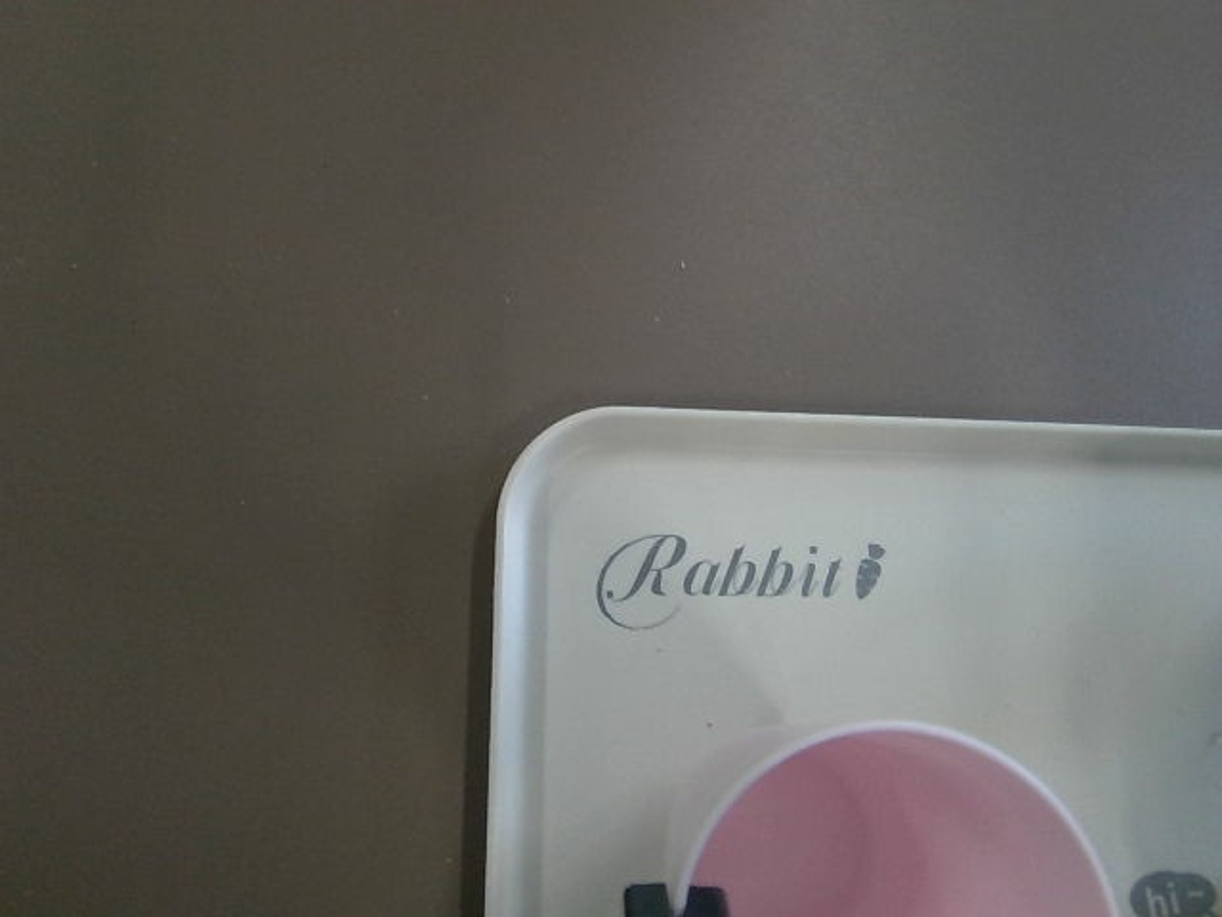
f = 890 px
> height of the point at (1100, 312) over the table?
It's 0mm up.
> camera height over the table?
It's 259mm up.
